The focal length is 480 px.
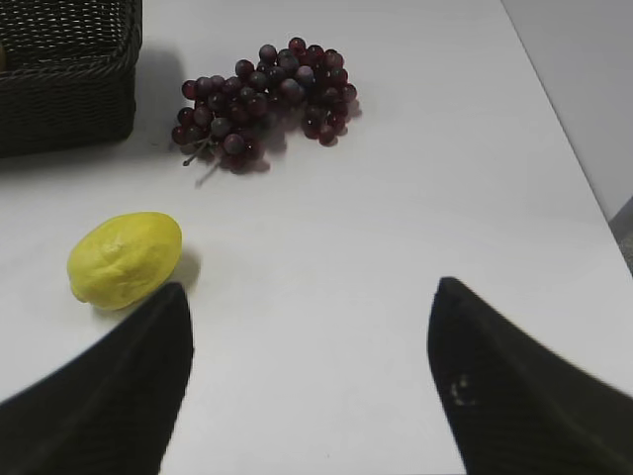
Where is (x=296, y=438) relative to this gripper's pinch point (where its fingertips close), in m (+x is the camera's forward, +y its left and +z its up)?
(0.202, 0.014, -0.120)

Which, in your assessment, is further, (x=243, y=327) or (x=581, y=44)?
(x=581, y=44)

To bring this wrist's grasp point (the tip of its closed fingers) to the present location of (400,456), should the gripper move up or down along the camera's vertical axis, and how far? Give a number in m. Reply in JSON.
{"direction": "down", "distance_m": 0.128}

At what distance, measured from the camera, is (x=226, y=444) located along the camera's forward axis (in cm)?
32.0

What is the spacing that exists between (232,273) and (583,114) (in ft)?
1.27

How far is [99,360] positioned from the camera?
0.08 m

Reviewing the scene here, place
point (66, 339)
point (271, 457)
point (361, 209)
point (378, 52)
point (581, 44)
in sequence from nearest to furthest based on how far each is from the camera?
point (271, 457)
point (66, 339)
point (361, 209)
point (581, 44)
point (378, 52)

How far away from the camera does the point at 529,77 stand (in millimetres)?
579

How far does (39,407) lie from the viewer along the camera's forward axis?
6.8 centimetres

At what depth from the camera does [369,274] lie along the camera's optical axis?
15.93 inches

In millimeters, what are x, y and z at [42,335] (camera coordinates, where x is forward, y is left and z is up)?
(366, 207, -87)

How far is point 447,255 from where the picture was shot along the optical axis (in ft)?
1.37

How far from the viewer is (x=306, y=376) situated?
350mm

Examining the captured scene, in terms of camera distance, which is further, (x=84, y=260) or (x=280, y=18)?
(x=280, y=18)

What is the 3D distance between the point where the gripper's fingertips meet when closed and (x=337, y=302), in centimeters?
27.0

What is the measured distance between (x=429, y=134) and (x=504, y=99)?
0.363 feet

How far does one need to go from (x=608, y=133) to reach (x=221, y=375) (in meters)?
0.41

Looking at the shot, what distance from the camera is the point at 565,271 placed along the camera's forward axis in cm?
41.2

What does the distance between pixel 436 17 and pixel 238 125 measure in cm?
35.1

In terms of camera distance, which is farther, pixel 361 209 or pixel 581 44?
pixel 581 44

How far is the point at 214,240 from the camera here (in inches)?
16.68

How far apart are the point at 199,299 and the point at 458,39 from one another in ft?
1.54

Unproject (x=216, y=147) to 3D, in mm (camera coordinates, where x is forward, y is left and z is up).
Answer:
(470, 99, 69)

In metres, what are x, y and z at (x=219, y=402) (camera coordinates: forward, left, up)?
(0.338, 0.069, -0.127)

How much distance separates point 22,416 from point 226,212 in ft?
1.26

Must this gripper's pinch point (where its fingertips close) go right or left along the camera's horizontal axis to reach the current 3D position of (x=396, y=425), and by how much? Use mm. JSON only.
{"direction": "right", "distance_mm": 53}

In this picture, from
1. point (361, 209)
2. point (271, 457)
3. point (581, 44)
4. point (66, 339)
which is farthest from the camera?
point (581, 44)
